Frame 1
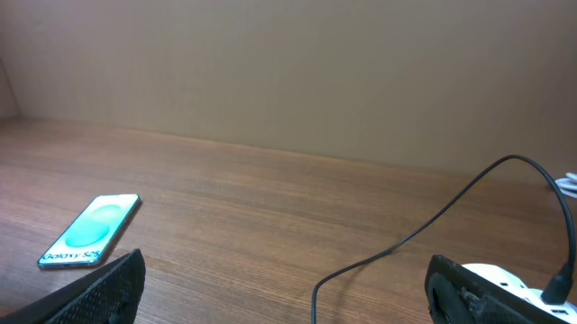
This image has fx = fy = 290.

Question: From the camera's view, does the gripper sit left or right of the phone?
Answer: right

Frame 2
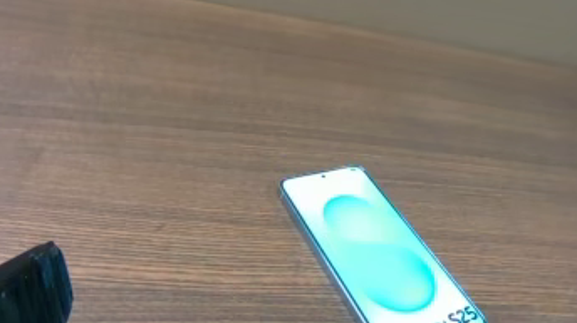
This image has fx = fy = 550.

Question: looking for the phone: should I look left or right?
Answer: right

